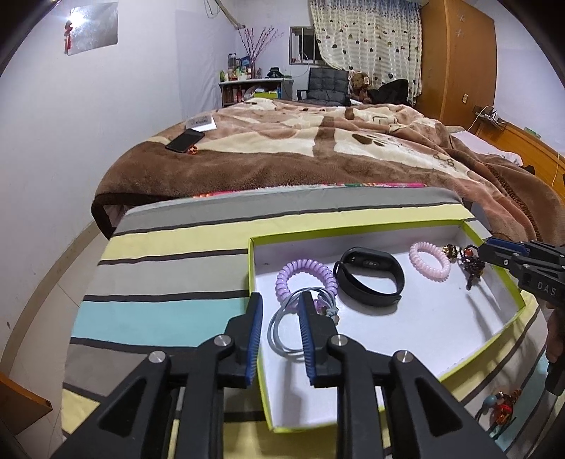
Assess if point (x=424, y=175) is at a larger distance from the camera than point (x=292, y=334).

Yes.

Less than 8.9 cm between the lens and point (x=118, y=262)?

No.

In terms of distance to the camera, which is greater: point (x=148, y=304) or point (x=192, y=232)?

point (x=192, y=232)

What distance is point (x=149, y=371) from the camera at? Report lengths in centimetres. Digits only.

6

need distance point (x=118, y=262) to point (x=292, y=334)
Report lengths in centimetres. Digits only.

21

